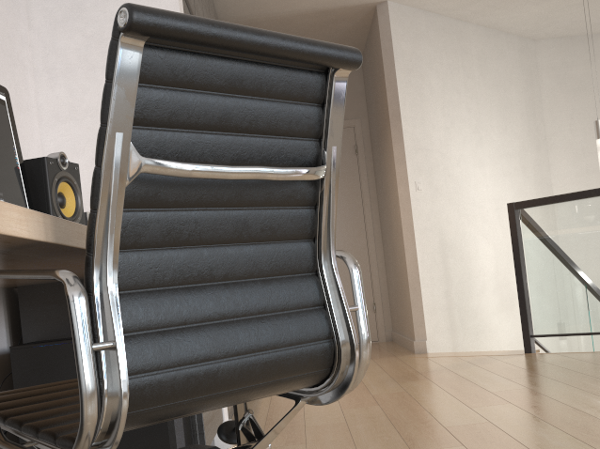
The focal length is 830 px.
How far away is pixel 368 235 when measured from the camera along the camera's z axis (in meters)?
7.89

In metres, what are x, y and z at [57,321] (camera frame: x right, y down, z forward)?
(-0.77, 0.31, 2.65)

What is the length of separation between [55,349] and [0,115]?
689mm

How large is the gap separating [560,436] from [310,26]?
4.76 m

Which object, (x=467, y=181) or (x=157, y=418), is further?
(x=467, y=181)

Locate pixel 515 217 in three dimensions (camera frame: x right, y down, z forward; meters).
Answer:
(1.42, -0.05, 5.48)

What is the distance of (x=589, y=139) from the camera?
7.97 metres

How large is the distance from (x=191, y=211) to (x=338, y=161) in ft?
1.02

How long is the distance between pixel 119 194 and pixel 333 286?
0.46 meters

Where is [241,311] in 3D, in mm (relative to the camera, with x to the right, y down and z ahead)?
(-93, 137, 1313)

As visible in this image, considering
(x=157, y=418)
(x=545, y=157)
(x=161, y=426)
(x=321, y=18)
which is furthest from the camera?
(x=545, y=157)

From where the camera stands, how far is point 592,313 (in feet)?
16.9

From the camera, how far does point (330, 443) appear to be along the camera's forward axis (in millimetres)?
3123

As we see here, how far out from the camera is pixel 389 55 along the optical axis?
6.43 meters

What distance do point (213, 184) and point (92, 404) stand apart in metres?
0.38

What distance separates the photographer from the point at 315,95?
1.39 metres

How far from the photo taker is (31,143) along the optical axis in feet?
10.5

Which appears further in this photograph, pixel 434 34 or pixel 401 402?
pixel 434 34

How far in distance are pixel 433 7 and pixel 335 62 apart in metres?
5.64

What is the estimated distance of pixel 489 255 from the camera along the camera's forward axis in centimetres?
701

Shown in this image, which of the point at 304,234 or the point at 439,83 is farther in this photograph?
the point at 439,83

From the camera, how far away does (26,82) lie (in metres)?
3.24

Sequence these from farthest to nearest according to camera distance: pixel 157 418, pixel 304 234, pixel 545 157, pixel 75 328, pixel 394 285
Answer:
pixel 545 157 → pixel 394 285 → pixel 304 234 → pixel 157 418 → pixel 75 328
